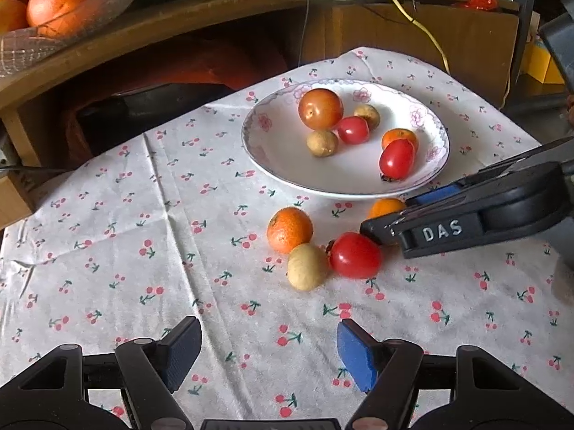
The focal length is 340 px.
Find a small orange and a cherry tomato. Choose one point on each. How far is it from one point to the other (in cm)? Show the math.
Small orange: at (291, 227), depth: about 22.6 cm
Cherry tomato: at (354, 254), depth: about 21.2 cm
Gap in the image plane: about 4.3 cm
Depth gap = 22.6 - 21.2 = 1.4 cm
Straight-line distance = sqrt(gap in the image plane^2 + depth gap^2) = sqrt(4.3^2 + 1.4^2) = 4.5 cm
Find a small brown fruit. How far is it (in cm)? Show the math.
Pixel: (321, 143)
Edge pixels: (306, 143), (338, 143)
Size in pixels = 338 - 306 = 32 px
Physical size: about 2.8 cm
Depth = focal length * physical size / size in pixels = 340 * 2.8 / 32 = 29.7 cm
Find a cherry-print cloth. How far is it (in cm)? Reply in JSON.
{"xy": [151, 236], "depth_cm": 26.5}
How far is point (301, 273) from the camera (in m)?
0.21
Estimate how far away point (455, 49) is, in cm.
43.7
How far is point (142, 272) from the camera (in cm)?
24.4
